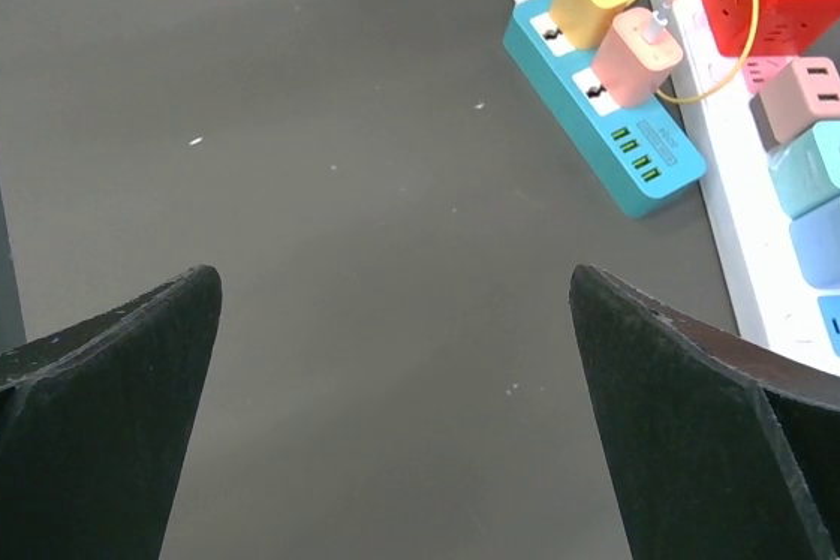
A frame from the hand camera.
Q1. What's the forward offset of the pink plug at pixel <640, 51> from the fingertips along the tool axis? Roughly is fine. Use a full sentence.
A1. Moving straight along its axis, the tool tip reaches the level of the pink plug at pixel <640, 51> after 20 cm.

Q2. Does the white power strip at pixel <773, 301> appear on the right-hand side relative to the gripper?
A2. Yes.

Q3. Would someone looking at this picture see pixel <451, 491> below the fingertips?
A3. Yes.

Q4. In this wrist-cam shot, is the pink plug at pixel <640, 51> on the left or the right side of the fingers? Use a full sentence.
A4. From the hand's current position, the pink plug at pixel <640, 51> is to the right.

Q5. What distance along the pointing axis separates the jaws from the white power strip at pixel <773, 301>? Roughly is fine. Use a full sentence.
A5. Looking down the gripper's axis, the fingertips are behind the white power strip at pixel <773, 301> by 9 cm.

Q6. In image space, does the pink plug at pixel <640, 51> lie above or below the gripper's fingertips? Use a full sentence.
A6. The pink plug at pixel <640, 51> appears above the gripper's fingertips in the image.

